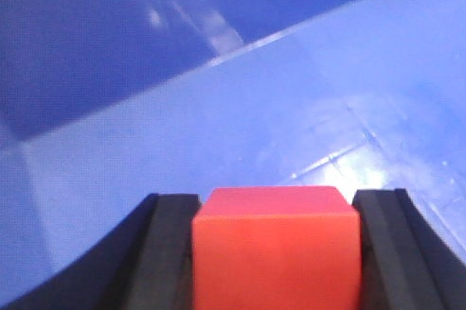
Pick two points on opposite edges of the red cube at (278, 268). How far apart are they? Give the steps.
True span: about 3.3 cm
Endpoints: (193, 268), (361, 268)
Apparent span = 361 - 193 = 168 px
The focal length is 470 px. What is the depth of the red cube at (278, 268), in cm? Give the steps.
Distance = focal length * true span / apparent span = 470 * 3.3 / 168 = 9.2 cm
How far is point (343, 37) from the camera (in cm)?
36.6
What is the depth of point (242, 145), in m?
0.32
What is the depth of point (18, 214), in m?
0.27
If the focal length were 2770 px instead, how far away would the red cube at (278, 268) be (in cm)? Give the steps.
Distance = focal length * true span / apparent span = 2770 * 3.3 / 168 = 54.4 cm
